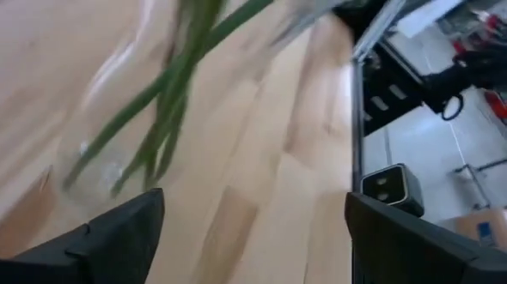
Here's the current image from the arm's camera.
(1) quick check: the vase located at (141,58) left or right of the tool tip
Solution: Left
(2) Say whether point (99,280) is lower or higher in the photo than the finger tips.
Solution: Lower
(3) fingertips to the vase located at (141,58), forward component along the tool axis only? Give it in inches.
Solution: 5.0 in
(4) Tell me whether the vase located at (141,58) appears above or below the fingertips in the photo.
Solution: Above
